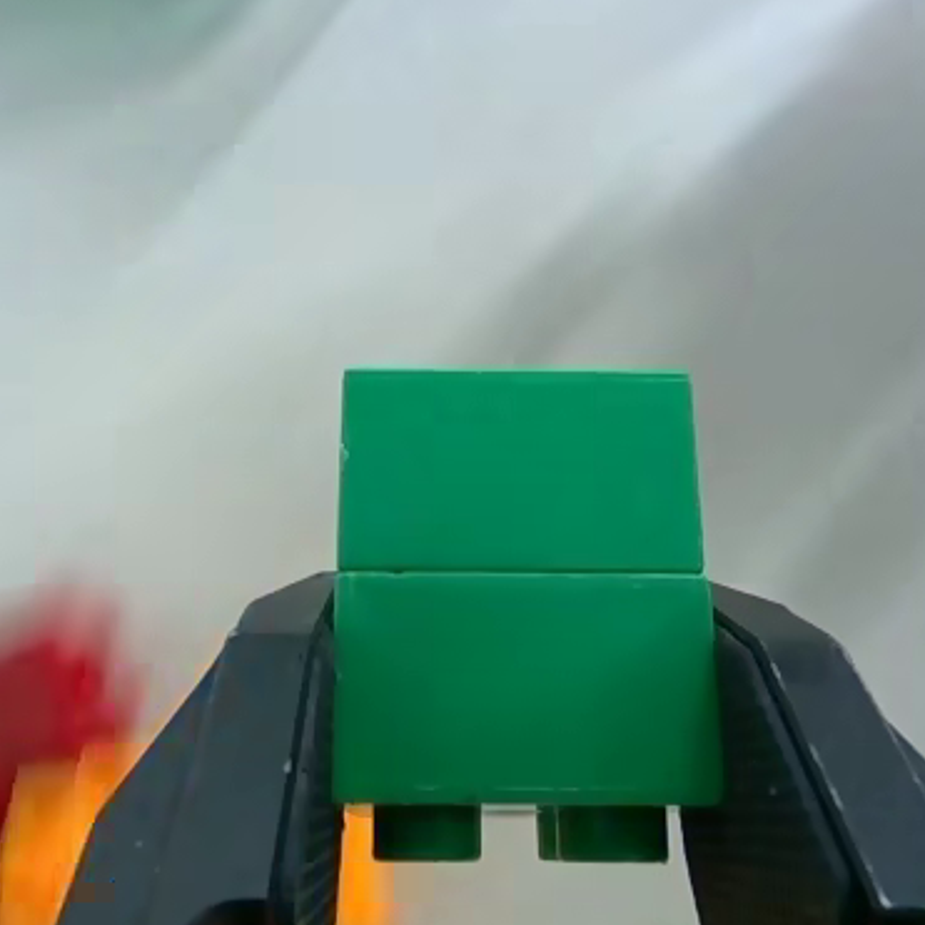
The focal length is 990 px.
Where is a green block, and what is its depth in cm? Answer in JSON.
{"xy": [547, 469], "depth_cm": 8.7}
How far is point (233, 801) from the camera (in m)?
0.062
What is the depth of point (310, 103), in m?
0.286
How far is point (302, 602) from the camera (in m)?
0.086
